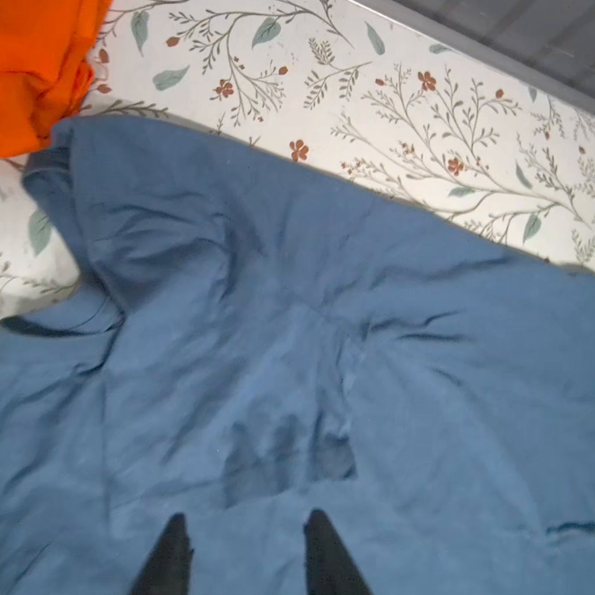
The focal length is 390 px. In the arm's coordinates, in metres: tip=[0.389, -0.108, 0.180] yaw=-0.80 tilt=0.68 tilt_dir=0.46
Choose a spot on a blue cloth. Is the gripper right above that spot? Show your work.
Blue cloth: at (298, 349)
Going straight down, the gripper lands at: (180, 440)
Offset right in the picture ≈ 0.083 m
Offset up in the picture ≈ 0.056 m
Picture right, in the arm's axes = (cos(yaw), sin(yaw)) = (cos(-0.80), sin(-0.80)) = (0.697, -0.717)
Picture up, in the arm's axes = (-sin(yaw), cos(yaw)) = (0.717, 0.697)
Move = offset right × picture right + offset up × picture up = 0.083 × (0.697, -0.717) + 0.056 × (0.717, 0.697) = (0.098, -0.020) m
Goal = tip + move = (0.389, -0.108) + (0.098, -0.020) = (0.487, -0.128) m
Length of the move = √(0.098² + (-0.020)²) = 0.100 m
Lined up (within 0.02 m)? 0.100 ≥ 0.02, so no
